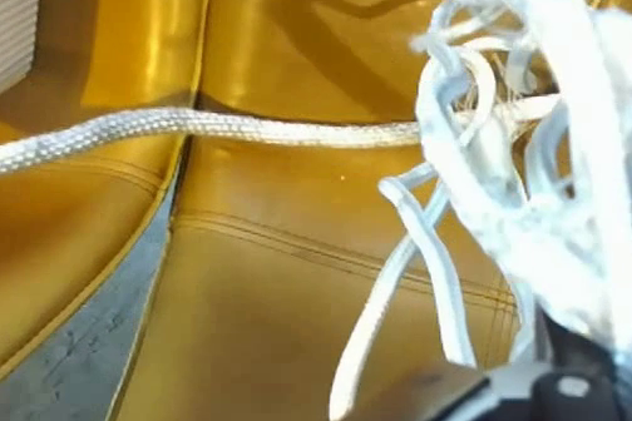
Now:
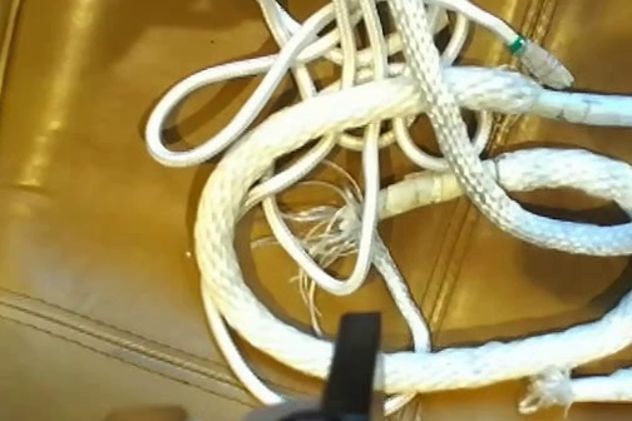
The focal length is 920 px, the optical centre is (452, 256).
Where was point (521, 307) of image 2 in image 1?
hidden
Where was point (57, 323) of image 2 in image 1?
[256, 235]
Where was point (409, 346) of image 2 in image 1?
hidden
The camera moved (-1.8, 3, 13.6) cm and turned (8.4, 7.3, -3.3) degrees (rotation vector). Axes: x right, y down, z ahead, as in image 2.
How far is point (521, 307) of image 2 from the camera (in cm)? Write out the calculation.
In image 1: hidden, so can't triangulate
Depth ≈ 43.6 cm
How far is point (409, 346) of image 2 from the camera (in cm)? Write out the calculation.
In image 1: hidden, so can't triangulate
Depth ≈ 43.6 cm
